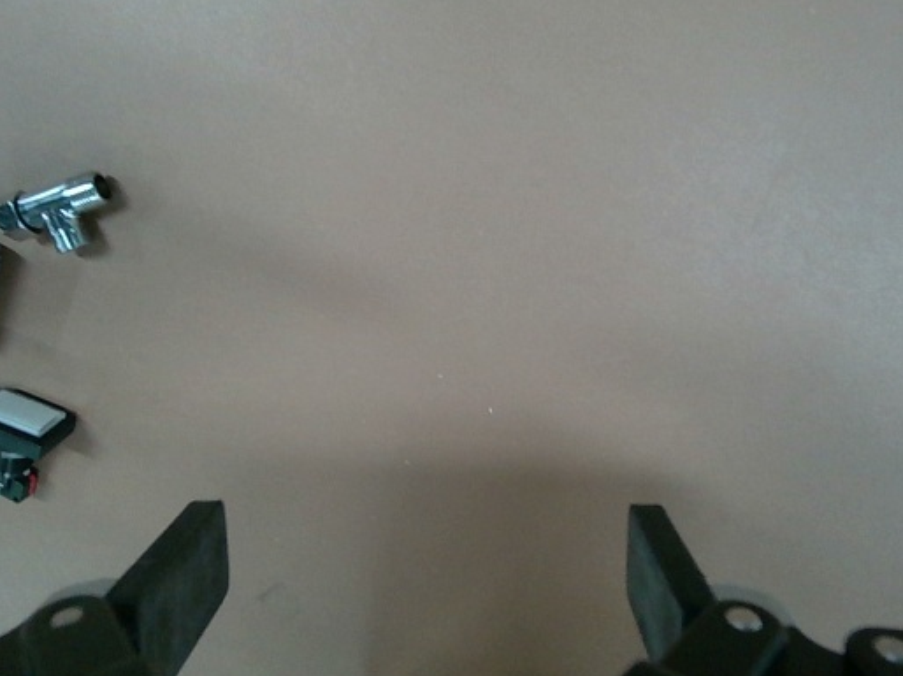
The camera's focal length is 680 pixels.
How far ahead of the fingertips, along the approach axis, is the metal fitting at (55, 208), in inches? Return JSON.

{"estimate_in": 8.2}

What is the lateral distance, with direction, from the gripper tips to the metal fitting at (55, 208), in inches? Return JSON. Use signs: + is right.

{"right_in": -8.4}

